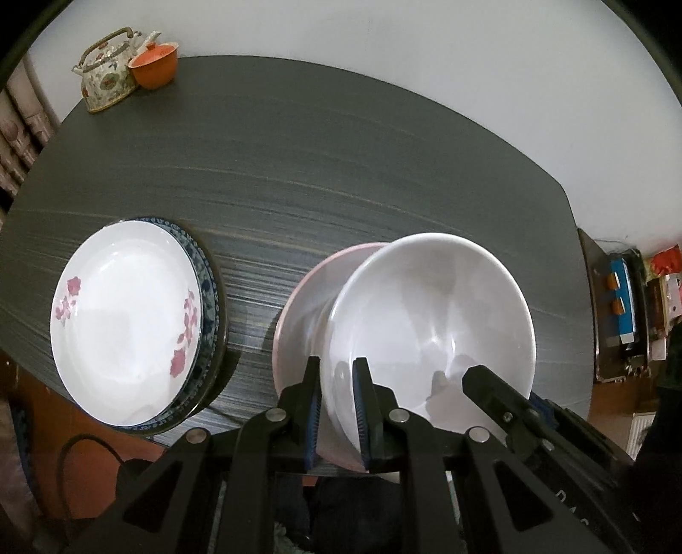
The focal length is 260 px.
how far between the spot at (x=117, y=249) and the spot at (x=325, y=145)
[A] 676 mm [B] 412 mm [C] 252 mm
Answer: C
How far does the camera sit from the spot at (x=269, y=175)?
[A] 251 mm [B] 157 mm [C] 400 mm
Answer: A
hey which is further back, the spot at (x=117, y=249) or the spot at (x=325, y=145)
[A] the spot at (x=325, y=145) [B] the spot at (x=117, y=249)
Answer: A
I'd like the distance from the camera to the spot at (x=526, y=278).
[A] 305 mm [B] 197 mm
Answer: A
